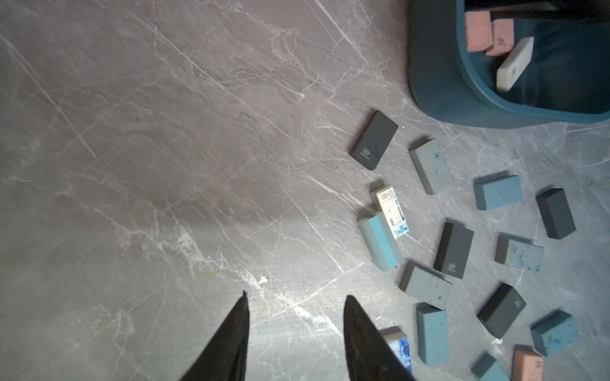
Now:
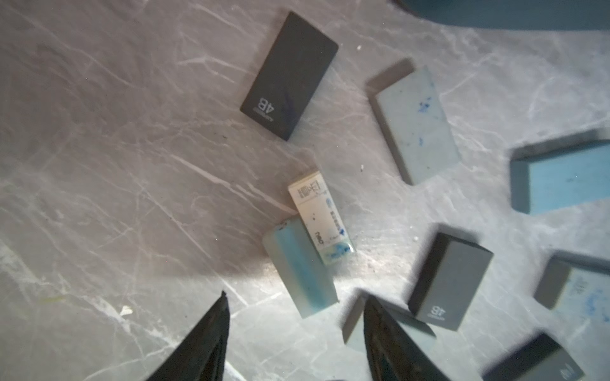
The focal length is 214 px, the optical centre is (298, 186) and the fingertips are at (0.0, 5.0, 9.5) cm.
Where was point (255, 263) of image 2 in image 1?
[349, 242]
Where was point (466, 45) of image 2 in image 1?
[448, 129]
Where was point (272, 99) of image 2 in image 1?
[369, 149]
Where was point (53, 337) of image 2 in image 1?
[204, 305]
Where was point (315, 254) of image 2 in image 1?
[390, 231]
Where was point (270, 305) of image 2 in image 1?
[357, 272]
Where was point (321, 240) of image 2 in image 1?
[393, 223]
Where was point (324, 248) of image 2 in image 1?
[394, 228]
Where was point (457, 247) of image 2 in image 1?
[457, 228]
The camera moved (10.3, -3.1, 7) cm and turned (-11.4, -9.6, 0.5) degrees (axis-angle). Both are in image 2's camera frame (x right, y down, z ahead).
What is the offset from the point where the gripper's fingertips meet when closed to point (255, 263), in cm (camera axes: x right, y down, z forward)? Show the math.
Match in image 1: (349, 242)
Lens distortion: small
With the camera's turn undone = (349, 242) rotated by (11.4, 9.6, -0.5) degrees = (387, 199)
Shift in x = 387 − 255 = 132 px
Pixels from centre = 387 − 298 = 89 px
Depth = (focal length × move right − pixels from centre × move ahead) ÷ shift = (214 × 10.3 − 89 × 7) ÷ 132 = (2204.2 − 623) ÷ 132 = 1581.2 ÷ 132 = 12.0 cm
Right of the camera ≈ -2.4 cm
Down from the camera ≈ 4.0 cm
From the fingertips = (right, down, depth) − fingertips = (-2.4, 4.0, 12.0) − (0.0, 5.0, 9.5) = (-2.4, -1.0, 2.5) cm
Between the fingers? no
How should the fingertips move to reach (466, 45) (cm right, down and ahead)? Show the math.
Match in image 1: (448, 129)
Lens distortion: small
With the camera's turn undone = (448, 129) rotated by (11.4, 9.6, -0.5) degrees = (526, 64)
Shift in x = 526 − 466 = 60 px
Pixels from centre = 526 − 298 = 228 px
Depth = (focal length × move right − pixels from centre × move ahead) ÷ shift = (214 × 10.3 − 228 × 7) ÷ 60 = (2204.2 − 1596) ÷ 60 = 608.2 ÷ 60 = 10.1 cm
Right of the camera ≈ 8.0 cm
Down from the camera ≈ -6.3 cm
From the fingertips = (right, down, depth) − fingertips = (8.0, -6.3, 10.1) − (0.0, 5.0, 9.5) = (8.0, -11.3, 0.6) cm
Between the fingers? no
